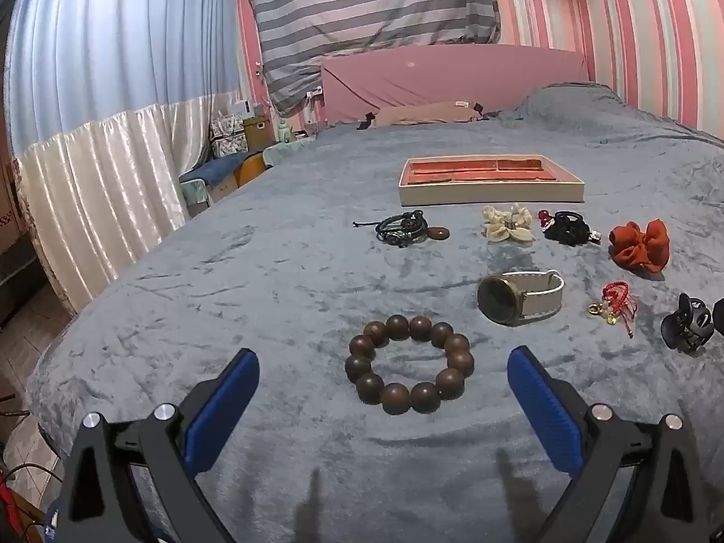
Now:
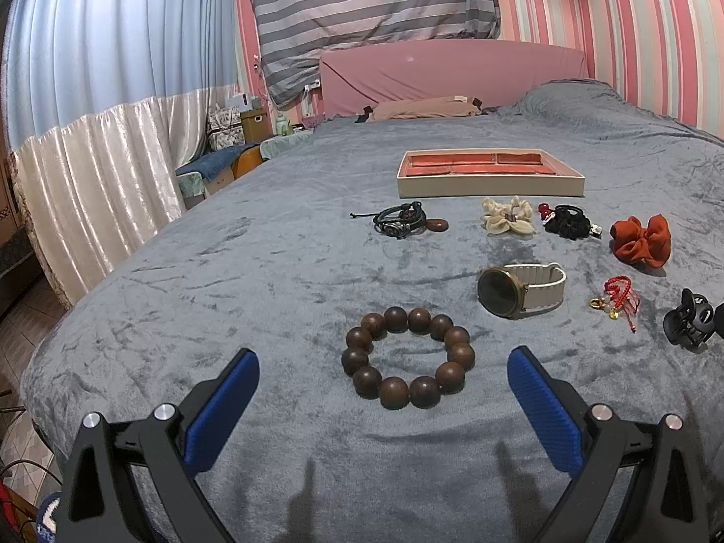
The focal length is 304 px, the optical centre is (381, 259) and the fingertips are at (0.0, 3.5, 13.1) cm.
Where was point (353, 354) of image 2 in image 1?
[356, 361]
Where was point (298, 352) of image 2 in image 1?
[302, 358]
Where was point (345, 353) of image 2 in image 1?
[348, 360]
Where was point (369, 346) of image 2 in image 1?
[371, 353]
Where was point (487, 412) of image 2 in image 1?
[485, 416]
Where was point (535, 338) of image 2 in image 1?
[533, 344]
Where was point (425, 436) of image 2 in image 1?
[425, 439]
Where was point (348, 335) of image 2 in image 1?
[352, 343]
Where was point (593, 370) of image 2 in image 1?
[589, 375]
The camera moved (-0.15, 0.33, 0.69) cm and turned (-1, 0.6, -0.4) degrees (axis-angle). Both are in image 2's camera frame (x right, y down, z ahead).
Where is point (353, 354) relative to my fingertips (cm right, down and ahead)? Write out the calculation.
Same point in image 1: (356, 361)
Lens distortion: small
With the camera's turn undone = (356, 361) rotated by (1, -0.6, 0.4) degrees = (352, 355)
Shift in x = 352 - 353 = -1 px, too small to triangulate
Depth ≈ 19.8 cm
Right of the camera ≈ -1.9 cm
Down from the camera ≈ 6.4 cm
Offset = (right, down, depth) - fingertips = (-1.9, 6.4, 19.8) - (0.0, 3.5, 13.1) = (-1.9, 2.9, 6.7) cm
If I closed now, would that point be between the fingertips? no
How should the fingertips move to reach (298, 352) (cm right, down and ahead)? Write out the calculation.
Same point in image 1: (302, 358)
Lens distortion: small
With the camera's turn undone = (302, 358) rotated by (1, -0.6, 0.4) degrees = (298, 352)
Shift in x = 298 - 298 = 0 px, too small to triangulate
Depth ≈ 22.3 cm
Right of the camera ≈ -6.5 cm
Down from the camera ≈ 7.2 cm
Offset = (right, down, depth) - fingertips = (-6.5, 7.2, 22.3) - (0.0, 3.5, 13.1) = (-6.5, 3.7, 9.2) cm
If I closed now, would that point be between the fingertips? no
